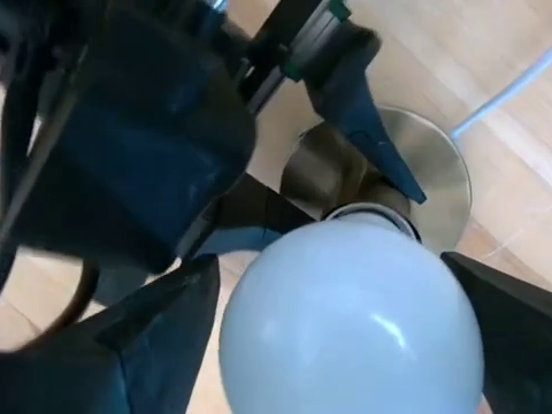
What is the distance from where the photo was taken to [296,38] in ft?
0.40

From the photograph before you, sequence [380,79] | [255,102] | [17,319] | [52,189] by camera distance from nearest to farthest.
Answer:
[52,189], [255,102], [380,79], [17,319]

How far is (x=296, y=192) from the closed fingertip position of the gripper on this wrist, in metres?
0.10

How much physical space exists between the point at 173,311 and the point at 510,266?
0.654 ft

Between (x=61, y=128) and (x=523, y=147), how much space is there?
0.20 metres

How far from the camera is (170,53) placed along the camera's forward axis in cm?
7.0

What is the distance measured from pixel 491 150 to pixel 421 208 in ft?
0.16

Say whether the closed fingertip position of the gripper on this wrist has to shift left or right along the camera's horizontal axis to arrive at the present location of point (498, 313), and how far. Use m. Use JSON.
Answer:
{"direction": "right", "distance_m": 0.032}

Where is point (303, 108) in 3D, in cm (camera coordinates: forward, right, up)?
(20.6, 1.5, 5.4)

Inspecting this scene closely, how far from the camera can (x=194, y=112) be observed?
7.6 centimetres

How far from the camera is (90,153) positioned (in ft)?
0.24

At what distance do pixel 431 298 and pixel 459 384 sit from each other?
18mm

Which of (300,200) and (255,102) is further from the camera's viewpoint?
(300,200)

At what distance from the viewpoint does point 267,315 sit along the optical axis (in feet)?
0.27

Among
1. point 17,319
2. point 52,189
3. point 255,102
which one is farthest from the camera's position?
point 17,319

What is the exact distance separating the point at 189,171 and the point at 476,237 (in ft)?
0.59

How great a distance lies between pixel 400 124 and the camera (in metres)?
0.20

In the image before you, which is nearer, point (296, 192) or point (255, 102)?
point (255, 102)

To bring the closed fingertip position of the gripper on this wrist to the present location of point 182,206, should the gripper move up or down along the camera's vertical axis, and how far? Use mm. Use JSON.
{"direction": "up", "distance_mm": 19}

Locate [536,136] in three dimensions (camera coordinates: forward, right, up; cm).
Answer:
(18.3, 13.4, 3.7)

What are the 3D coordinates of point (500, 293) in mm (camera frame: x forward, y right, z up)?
(78, 49, -19)

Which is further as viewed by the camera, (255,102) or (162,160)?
(255,102)

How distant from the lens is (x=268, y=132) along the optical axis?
0.21m

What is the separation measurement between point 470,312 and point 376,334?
2.4 centimetres

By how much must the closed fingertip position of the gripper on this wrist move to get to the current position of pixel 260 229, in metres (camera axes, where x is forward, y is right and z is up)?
(0.041, -0.024, 0.010)

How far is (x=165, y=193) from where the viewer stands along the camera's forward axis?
3.31 inches

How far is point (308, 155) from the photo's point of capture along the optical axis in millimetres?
202
